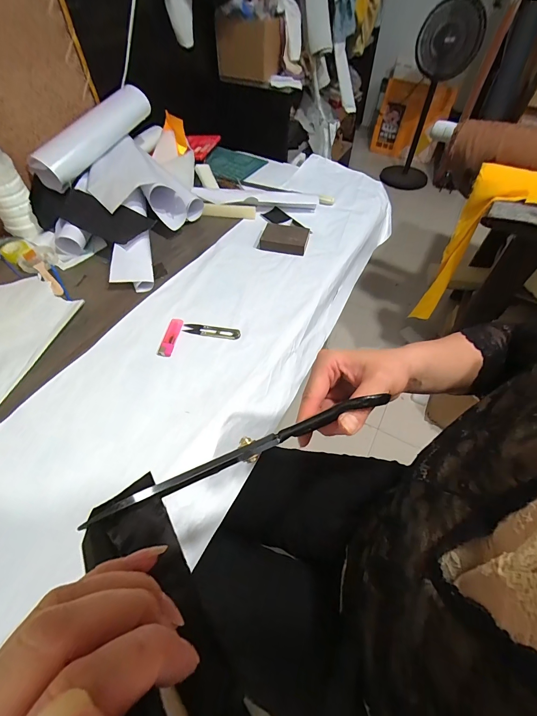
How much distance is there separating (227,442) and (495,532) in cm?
30.9

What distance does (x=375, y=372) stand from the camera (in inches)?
10.75

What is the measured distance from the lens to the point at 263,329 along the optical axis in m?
0.56

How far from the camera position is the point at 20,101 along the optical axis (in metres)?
0.65

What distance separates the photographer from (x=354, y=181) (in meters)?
0.87

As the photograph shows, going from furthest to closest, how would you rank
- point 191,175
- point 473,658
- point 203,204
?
point 191,175 > point 203,204 > point 473,658

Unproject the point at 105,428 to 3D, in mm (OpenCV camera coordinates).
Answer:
(-231, 100, 448)

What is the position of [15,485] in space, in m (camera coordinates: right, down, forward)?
(-0.318, 0.161, 0.397)

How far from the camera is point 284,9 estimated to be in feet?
3.59

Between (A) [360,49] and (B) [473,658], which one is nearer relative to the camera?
(B) [473,658]

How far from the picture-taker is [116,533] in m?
0.19

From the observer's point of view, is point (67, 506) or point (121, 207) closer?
point (67, 506)

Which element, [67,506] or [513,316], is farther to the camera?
[513,316]

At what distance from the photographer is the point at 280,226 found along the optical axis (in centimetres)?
70.3

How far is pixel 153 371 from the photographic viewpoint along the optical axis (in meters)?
0.50

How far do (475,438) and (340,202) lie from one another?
696 mm

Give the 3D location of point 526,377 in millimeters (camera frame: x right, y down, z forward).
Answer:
(228, 17, 279)

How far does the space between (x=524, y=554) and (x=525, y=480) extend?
0.166 feet

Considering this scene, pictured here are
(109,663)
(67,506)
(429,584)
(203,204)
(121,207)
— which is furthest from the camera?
(203,204)

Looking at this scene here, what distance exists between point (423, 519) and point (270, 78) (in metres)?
1.47

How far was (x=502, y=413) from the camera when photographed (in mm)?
273

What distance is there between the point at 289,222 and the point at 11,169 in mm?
581

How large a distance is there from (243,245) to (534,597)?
686 millimetres
